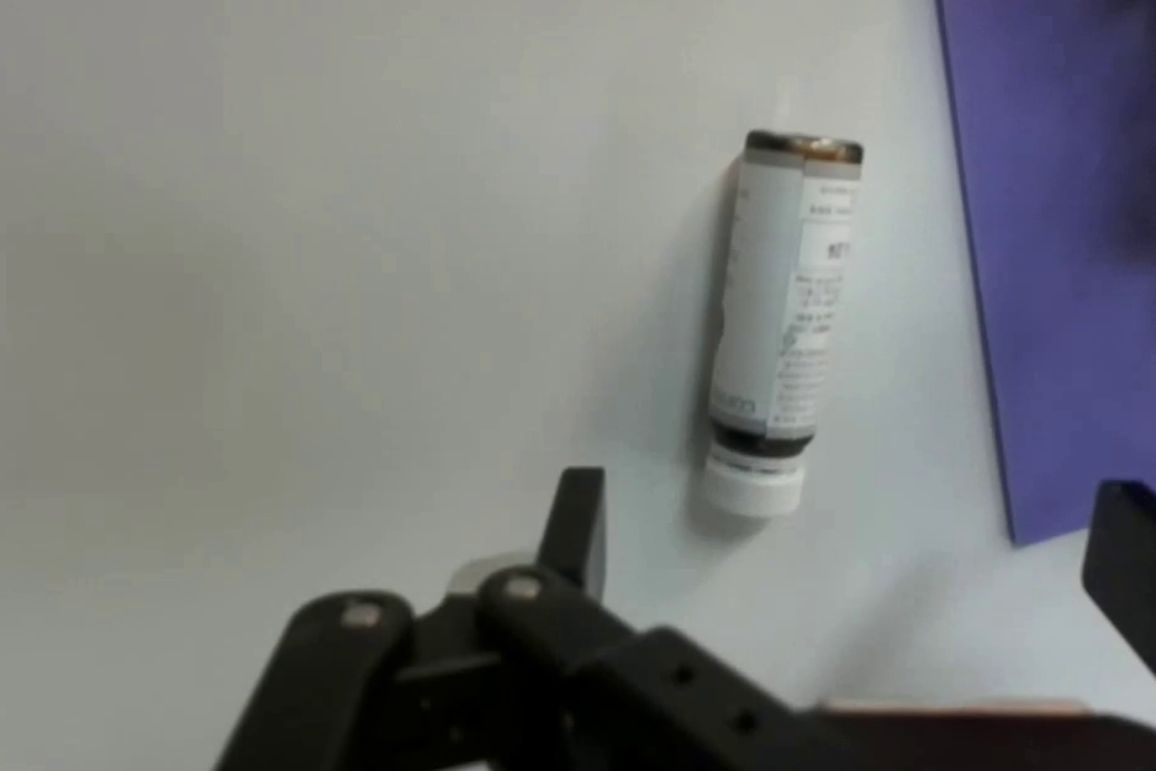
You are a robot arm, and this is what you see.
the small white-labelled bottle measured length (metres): 0.08
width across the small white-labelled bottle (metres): 0.02
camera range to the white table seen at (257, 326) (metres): 0.19
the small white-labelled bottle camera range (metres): 0.18
